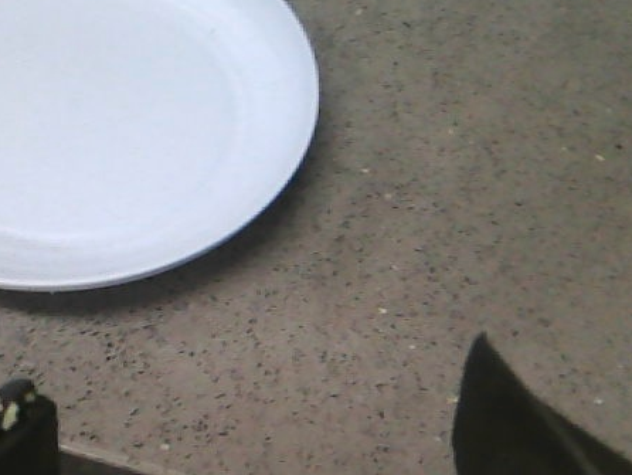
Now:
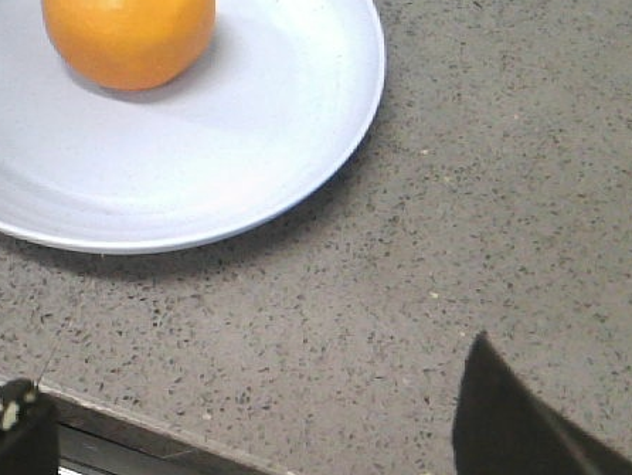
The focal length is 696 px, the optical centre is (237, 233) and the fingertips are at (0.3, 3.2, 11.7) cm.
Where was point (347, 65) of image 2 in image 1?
[284, 92]
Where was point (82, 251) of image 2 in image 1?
[30, 290]
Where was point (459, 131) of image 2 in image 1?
[397, 148]
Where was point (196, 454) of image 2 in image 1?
out of view
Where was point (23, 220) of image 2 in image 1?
out of view
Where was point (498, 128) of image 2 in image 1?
[434, 143]
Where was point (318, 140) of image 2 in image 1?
[260, 166]
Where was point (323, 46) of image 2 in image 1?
[259, 73]
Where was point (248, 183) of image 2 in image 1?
[194, 211]
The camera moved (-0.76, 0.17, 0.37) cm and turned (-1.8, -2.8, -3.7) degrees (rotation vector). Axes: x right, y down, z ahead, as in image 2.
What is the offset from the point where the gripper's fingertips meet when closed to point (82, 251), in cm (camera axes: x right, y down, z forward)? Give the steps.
Same point in image 1: (30, 290)
Lens distortion: small
Without the rotation = (30, 290) rotated by (1.8, 2.8, 3.7) degrees = (64, 255)
Parallax in x = 64 - 82 = -18 px
Pixels from centre = 64 - 237 = -173 px
Depth = (focal length × move right - pixels from centre × move ahead) / parallax = (696 × (-0.76) - (-173) × 0.37) / (-18) = (-528.96 - (-64.01)) / (-18) = -464.95 / (-18) = 25.8 cm
Right of the camera = (x - centre x) × depth / focal length = (82 - 237) × 25.8 / 696 = -5.7 cm
Down from the camera = (y - centre y) × depth / focal length = (251 - 233) × 25.8 / 696 = 0.7 cm
From the fingertips = (right, down, depth) - fingertips = (-5.7, 0.7, 25.8) - (0.3, 3.2, 11.7) = (-6.0, -2.5, 14.1) cm
Between the fingers? no
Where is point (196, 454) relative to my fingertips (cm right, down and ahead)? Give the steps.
Same point in image 1: out of view, so can't triangulate
Depth by eye ≈ 25.2 cm
Right of the camera = (x - centre x) × depth / focal length = (196 - 237) × 25.2 / 696 = -1.5 cm
Down from the camera = (y - centre y) × depth / focal length = (454 - 233) × 25.2 / 696 = 8.0 cm
From the fingertips = (right, down, depth) - fingertips = (-1.5, 8.0, 25.2) - (0.3, 3.2, 11.7) = (-1.8, 4.8, 13.5) cm
Between the fingers? no
